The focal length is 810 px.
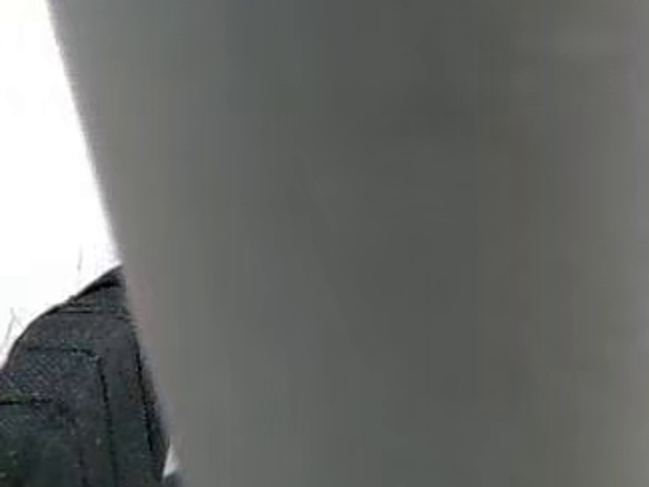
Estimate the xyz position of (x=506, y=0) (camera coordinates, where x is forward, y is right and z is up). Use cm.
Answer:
(3.9, 0.9, 1.2)

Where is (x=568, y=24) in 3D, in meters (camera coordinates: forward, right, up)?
(0.040, 0.012, 0.011)

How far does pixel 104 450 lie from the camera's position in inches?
2.84

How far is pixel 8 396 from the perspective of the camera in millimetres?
70

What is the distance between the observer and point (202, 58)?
4.5 cm

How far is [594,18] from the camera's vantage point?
0.040 meters

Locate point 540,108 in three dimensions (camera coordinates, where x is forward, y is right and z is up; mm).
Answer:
(41, 11, 7)

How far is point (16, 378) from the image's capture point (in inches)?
2.85

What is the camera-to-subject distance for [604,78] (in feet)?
0.134

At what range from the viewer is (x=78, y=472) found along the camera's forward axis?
0.068 meters

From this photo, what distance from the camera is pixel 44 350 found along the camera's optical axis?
0.248 ft

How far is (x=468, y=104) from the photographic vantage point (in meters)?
0.041
